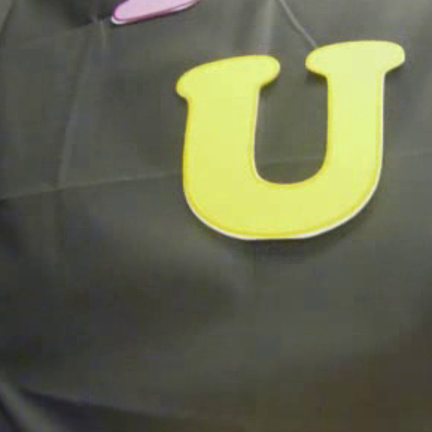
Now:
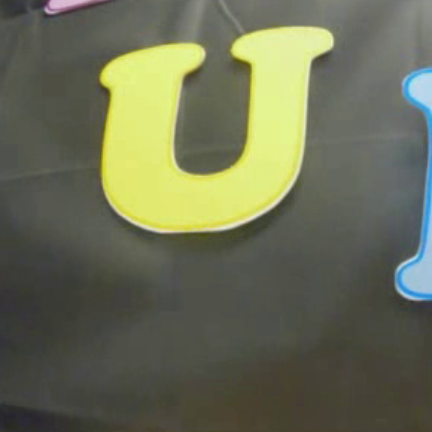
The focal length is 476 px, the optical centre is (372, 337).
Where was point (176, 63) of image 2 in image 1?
[251, 75]
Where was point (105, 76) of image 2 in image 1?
[181, 87]
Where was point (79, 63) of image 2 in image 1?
[152, 73]
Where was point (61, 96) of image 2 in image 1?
[137, 105]
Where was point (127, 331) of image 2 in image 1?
[208, 333]
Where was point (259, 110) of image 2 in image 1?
[337, 123]
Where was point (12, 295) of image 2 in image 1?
[90, 297]
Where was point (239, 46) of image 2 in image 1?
[312, 59]
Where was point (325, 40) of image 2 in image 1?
[396, 55]
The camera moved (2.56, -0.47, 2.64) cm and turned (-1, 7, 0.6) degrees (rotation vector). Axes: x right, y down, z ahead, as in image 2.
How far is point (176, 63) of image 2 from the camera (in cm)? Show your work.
Same point in image 1: (251, 75)
Lens distortion: too large to triangulate
Depth by eye: about 53.8 cm
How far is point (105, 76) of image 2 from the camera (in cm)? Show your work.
Same point in image 1: (181, 87)
Lens distortion: too large to triangulate
Depth by eye: about 53.6 cm
